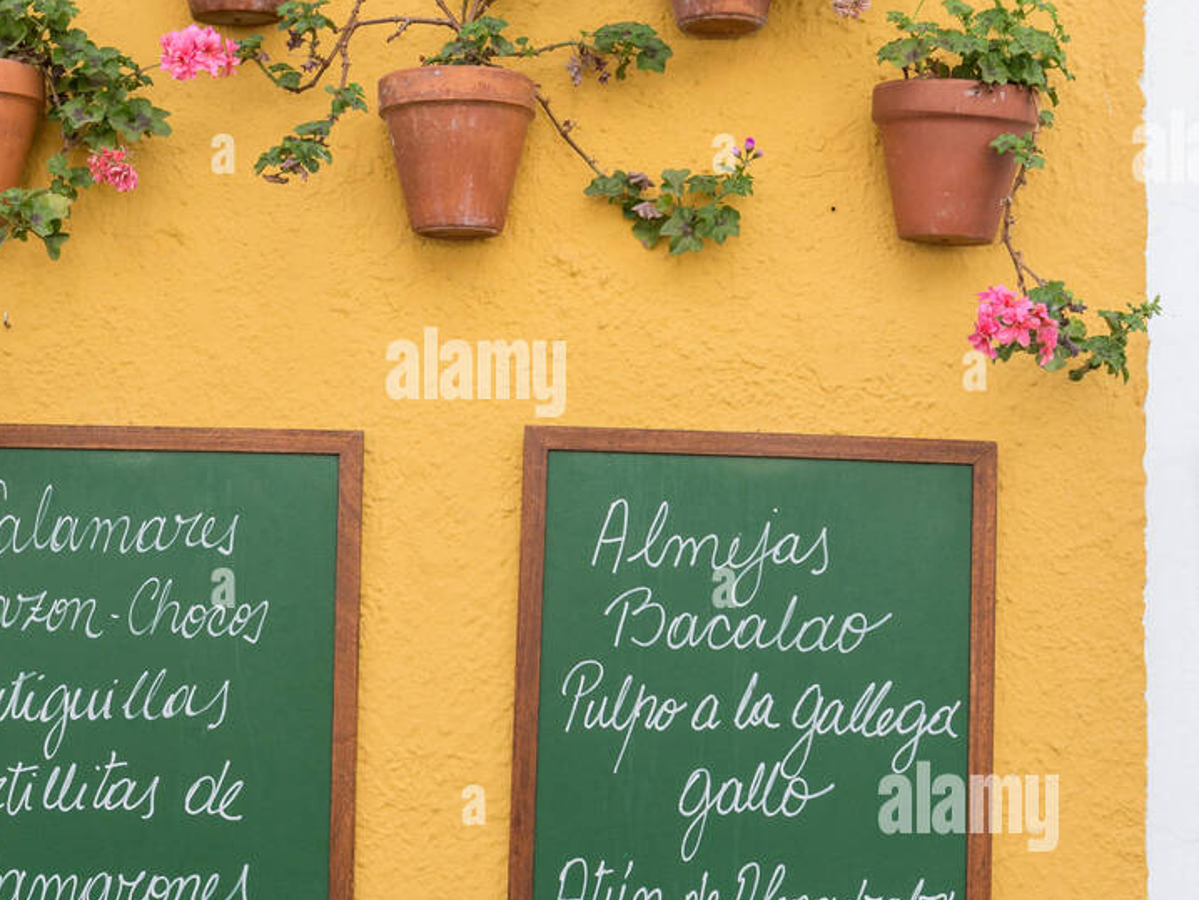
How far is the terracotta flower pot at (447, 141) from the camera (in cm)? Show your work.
Edges: (457, 65), (457, 240)
True size ≈ 27.8 cm
Size in pixels = 240 − 65 = 175 px
Focal length ≈ 1890 px
Distance from the camera = focal length × true size ÷ size in pixels = 1890 × 27.8 ÷ 175 = 300.2 cm
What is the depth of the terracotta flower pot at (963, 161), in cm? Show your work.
Edges: (954, 78), (954, 246)
True size ≈ 26.9 cm
Size in pixels = 246 − 78 = 168 px
Distance from the camera = focal length × true size ÷ size in pixels = 1890 × 26.9 ÷ 168 = 302.6 cm
